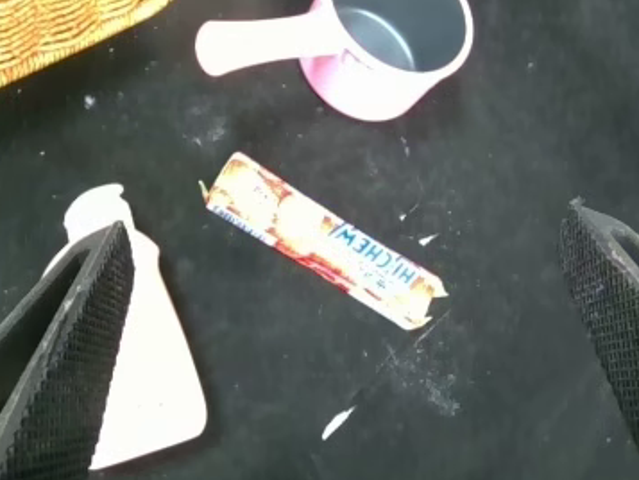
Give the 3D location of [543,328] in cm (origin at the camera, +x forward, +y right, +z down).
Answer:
(34.0, 13.0, 5.2)

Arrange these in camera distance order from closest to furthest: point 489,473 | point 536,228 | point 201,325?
1. point 201,325
2. point 489,473
3. point 536,228

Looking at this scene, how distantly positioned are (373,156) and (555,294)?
0.138 meters

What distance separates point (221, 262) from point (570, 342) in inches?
8.30

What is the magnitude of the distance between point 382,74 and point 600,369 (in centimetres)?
21.6

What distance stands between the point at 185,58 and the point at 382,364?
0.636ft

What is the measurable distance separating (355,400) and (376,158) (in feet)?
0.451

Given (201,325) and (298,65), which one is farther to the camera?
(298,65)

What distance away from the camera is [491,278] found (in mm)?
339

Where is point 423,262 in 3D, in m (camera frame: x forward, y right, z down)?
(0.326, 0.058, 0.013)

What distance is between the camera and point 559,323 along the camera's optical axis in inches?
13.62

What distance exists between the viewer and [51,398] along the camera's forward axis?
79 millimetres

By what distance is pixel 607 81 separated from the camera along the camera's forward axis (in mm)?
433

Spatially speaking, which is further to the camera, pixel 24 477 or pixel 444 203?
pixel 444 203

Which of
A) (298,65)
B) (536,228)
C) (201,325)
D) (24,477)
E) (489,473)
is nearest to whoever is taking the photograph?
(24,477)

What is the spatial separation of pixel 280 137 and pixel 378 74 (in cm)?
6.2

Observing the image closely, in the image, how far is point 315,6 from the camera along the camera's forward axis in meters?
0.295

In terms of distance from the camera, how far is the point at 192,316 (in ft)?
0.883

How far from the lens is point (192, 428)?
0.231 m

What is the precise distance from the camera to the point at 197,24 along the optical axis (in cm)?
32.3

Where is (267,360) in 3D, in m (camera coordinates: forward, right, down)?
(0.275, -0.025, 0.058)

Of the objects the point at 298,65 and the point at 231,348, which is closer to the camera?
the point at 231,348

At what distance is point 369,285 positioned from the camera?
0.957 ft
